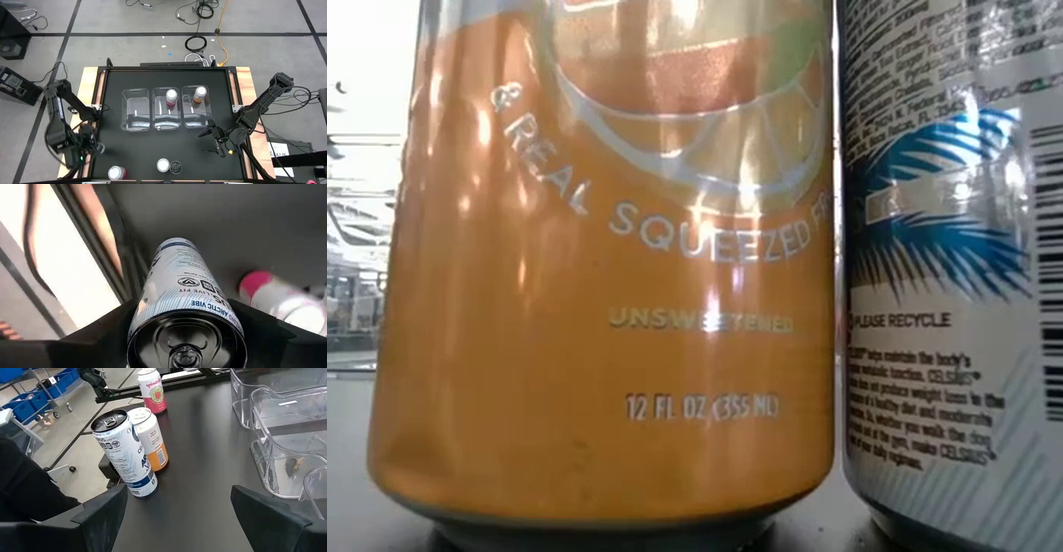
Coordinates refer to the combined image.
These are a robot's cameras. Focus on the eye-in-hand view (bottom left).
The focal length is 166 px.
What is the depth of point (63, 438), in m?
2.710
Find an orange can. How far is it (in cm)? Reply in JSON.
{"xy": [151, 439], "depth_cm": 30.3}
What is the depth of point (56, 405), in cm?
361.3
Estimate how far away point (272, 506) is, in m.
0.073
